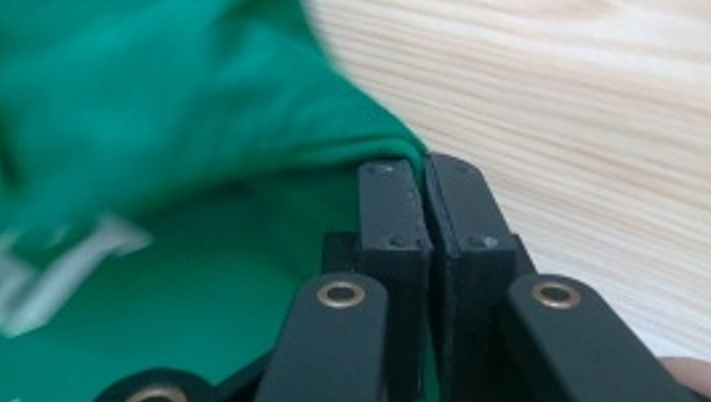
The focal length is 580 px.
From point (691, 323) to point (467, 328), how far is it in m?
0.07

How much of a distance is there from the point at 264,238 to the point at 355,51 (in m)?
0.06

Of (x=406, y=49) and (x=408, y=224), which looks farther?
(x=406, y=49)

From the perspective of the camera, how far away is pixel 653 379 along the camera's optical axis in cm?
5.6

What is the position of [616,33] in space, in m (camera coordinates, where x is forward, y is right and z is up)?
(0.162, 0.075, 0.048)

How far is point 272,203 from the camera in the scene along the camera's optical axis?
5.63 inches

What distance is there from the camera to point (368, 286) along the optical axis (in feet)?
0.24

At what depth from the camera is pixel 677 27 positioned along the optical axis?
0.16 m

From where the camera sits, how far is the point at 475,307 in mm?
79

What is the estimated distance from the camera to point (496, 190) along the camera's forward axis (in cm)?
14.0

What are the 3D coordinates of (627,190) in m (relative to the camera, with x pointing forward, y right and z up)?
(0.138, 0.065, 0.003)

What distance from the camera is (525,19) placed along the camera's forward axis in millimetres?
167

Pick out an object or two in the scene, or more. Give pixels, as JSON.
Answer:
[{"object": "green cloth", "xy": [70, 73]}]

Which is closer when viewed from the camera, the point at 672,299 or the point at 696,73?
the point at 672,299

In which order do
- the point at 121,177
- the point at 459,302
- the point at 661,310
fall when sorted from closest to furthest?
the point at 459,302, the point at 661,310, the point at 121,177

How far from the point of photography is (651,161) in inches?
5.54

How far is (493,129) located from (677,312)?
2.35 inches

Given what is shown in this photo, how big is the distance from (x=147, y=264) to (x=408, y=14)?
10.2 cm
